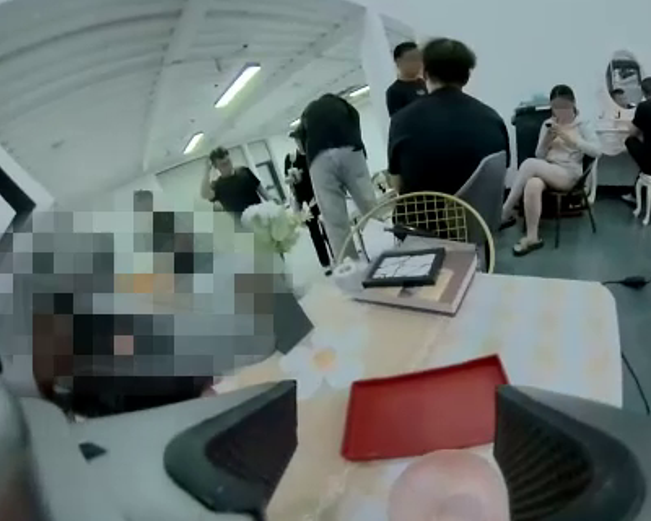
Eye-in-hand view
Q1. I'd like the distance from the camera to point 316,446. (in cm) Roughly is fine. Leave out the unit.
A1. 27

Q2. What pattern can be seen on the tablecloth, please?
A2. A pale floral pattern

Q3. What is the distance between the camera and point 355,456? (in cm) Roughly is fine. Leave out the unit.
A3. 23

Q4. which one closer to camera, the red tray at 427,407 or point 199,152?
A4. red tray at 427,407

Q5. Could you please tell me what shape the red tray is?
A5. The red tray is rectangular.

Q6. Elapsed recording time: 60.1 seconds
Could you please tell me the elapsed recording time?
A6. 60.1 seconds

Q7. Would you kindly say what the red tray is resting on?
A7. The table

